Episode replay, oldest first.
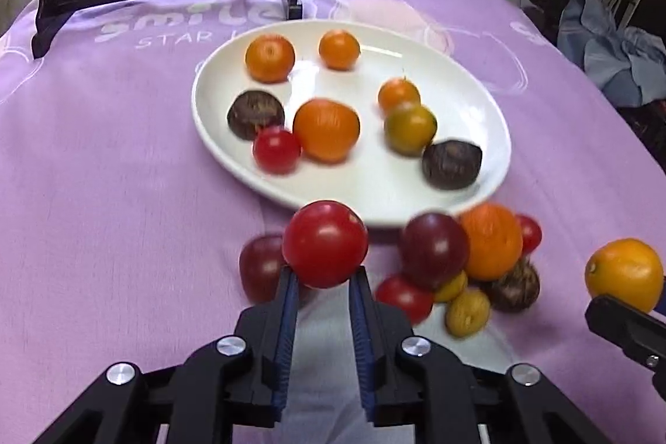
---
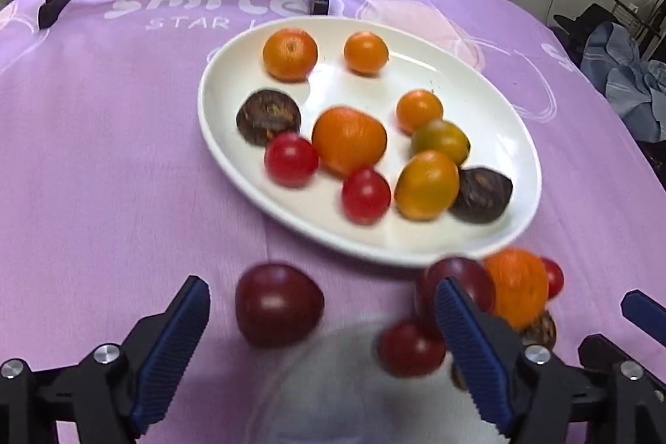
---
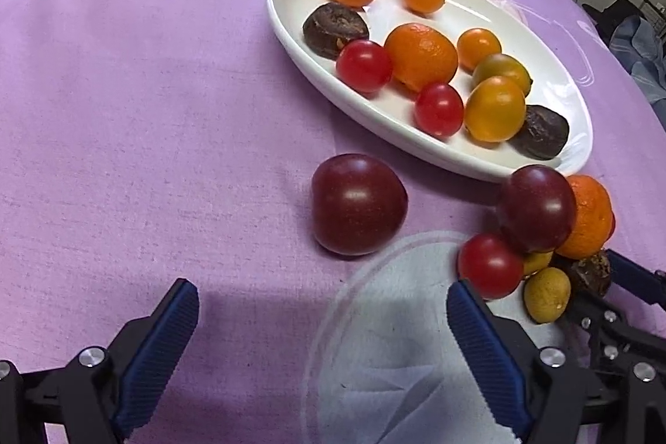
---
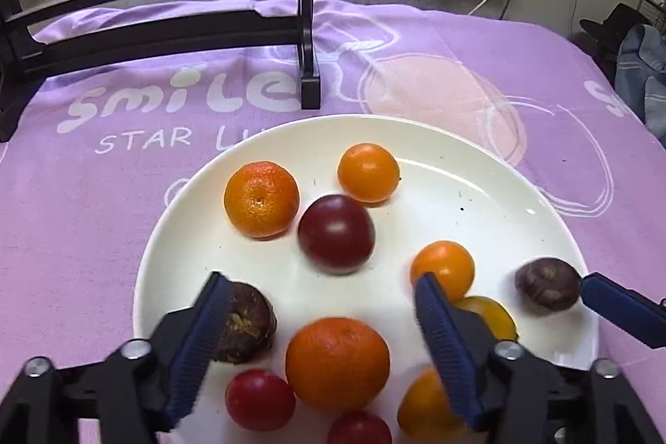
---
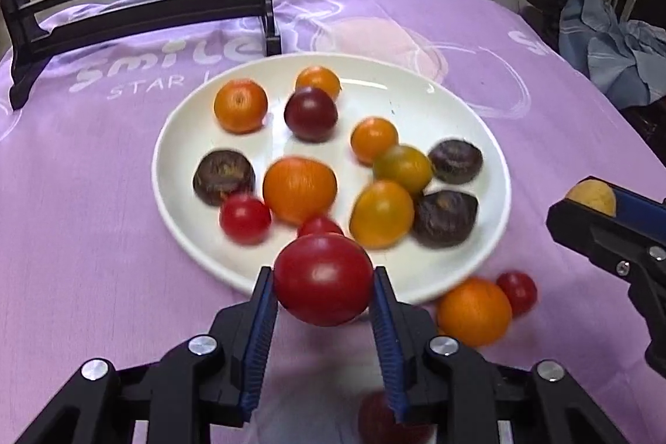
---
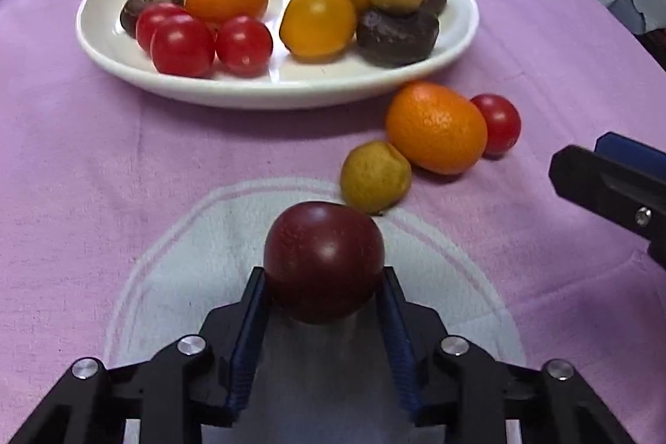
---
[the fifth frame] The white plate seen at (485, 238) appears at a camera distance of 8.0 inches.
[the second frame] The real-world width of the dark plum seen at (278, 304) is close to 1.6 inches.
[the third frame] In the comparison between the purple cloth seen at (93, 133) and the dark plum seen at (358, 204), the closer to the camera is the dark plum.
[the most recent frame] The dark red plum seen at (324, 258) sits 3.9 inches from the camera.
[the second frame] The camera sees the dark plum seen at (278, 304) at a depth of 5.7 inches.
